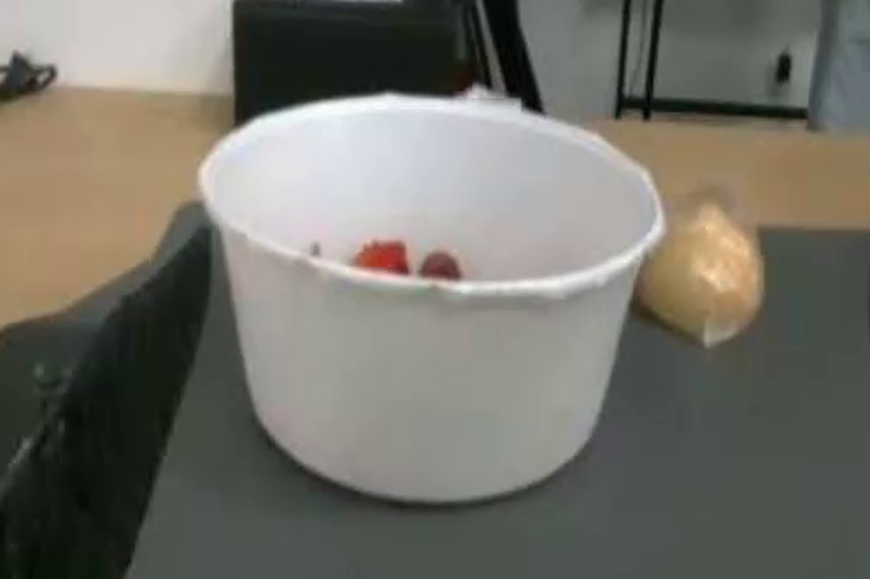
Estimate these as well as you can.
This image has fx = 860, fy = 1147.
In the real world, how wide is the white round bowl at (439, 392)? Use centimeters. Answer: Around 18.2cm, I'd say.
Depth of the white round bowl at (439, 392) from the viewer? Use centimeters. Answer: 36.6cm or so.
